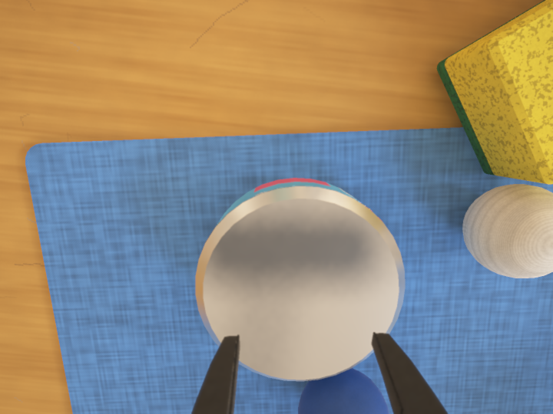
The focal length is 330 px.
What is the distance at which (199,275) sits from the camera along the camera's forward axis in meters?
0.13

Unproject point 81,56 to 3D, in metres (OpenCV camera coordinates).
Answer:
(-0.087, -0.067, 0.147)

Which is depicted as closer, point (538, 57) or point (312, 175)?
point (538, 57)

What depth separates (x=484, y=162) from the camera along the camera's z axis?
0.15m

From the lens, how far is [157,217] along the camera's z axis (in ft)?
0.52

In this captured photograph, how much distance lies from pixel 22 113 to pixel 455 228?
0.21m

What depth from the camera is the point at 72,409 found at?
181mm

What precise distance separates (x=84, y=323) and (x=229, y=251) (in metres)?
0.10

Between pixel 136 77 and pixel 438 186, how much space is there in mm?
149

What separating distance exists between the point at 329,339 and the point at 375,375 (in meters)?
0.07

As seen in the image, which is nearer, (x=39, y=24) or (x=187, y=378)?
(x=39, y=24)

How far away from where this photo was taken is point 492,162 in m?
0.14

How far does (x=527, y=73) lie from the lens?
11.0cm

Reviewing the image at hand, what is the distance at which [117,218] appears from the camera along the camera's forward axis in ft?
0.52

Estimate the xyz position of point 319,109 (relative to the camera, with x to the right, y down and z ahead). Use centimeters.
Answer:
(2.0, -4.5, 15.2)

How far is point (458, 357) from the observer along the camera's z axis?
17.6 cm

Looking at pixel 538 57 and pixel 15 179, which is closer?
pixel 538 57
